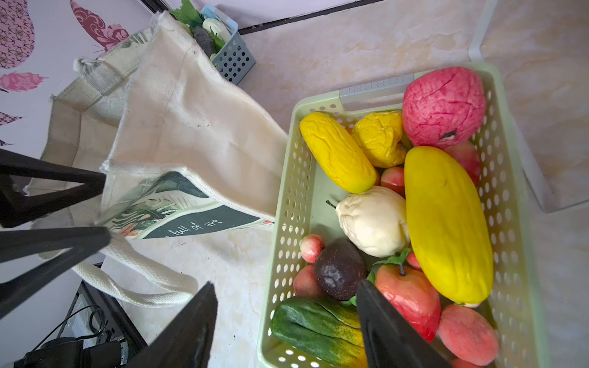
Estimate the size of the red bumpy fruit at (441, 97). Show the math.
Real size ~ 6.6 cm
Endpoints: (436, 70), (451, 145)
Size in pixels = sqrt((451 - 436)**2 + (145 - 70)**2) = 76 px
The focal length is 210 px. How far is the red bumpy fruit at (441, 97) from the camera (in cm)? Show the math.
Distance = focal length * real size / size in pixels = 210 * 6.6 / 76 = 18.2 cm
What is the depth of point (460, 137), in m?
0.185
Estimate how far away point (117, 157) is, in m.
0.140
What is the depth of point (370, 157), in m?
0.246
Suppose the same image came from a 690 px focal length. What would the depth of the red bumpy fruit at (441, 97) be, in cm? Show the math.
Distance = focal length * real size / size in pixels = 690 * 6.6 / 76 = 59.9 cm
